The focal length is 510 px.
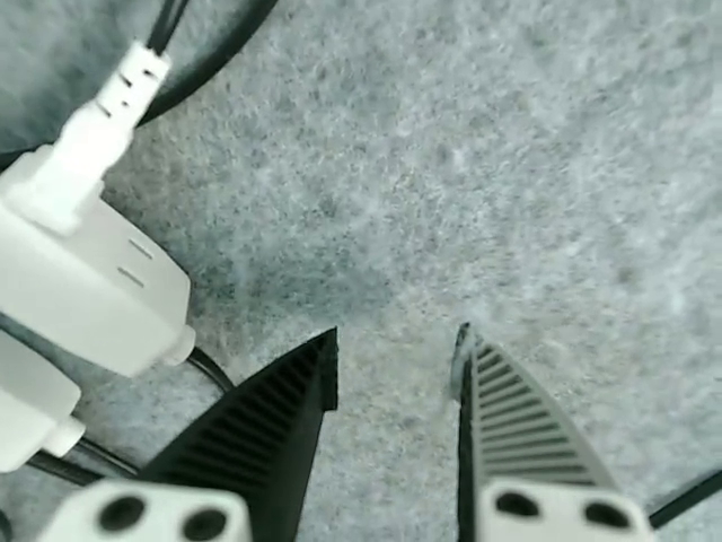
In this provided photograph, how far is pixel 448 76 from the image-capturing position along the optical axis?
0.379 ft

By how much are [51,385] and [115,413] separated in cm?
2.2

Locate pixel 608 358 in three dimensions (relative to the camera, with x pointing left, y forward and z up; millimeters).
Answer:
(-77, 157, -26)

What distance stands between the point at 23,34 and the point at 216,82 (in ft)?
0.134

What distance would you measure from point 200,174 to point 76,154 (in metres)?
0.032

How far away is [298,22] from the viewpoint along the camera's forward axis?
109 mm

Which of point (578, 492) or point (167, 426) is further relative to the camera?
point (167, 426)

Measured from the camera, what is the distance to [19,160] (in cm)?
9.8

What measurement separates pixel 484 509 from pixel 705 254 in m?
0.112

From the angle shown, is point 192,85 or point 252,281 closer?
point 192,85

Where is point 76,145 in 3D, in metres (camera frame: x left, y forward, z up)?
(0.052, 0.095, 0.024)

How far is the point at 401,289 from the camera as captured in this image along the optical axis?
0.463ft

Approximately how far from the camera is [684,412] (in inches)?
6.78

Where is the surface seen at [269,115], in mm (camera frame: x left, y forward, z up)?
(21, 118, 36)

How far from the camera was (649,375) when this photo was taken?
0.533 feet

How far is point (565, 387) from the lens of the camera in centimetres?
16.1

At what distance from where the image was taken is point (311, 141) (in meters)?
0.121

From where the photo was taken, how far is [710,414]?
17.4cm

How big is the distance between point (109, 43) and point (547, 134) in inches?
3.97

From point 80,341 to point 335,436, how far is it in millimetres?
86

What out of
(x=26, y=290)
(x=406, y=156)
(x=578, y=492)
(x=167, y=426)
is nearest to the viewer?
(x=578, y=492)

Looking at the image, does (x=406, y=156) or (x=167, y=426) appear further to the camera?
(x=167, y=426)

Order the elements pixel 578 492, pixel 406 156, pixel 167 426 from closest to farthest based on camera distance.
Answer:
1. pixel 578 492
2. pixel 406 156
3. pixel 167 426
